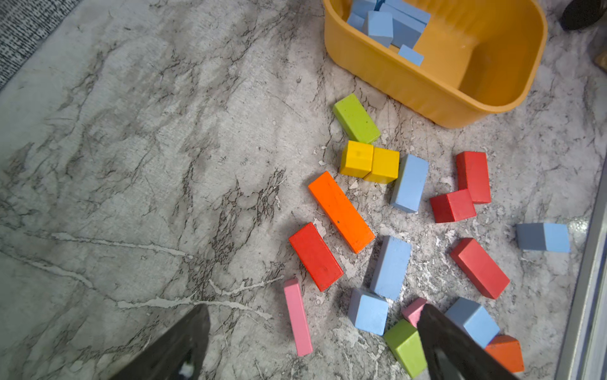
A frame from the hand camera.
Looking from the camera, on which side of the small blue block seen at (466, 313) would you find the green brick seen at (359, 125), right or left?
Left

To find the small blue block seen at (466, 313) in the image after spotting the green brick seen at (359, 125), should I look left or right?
Right

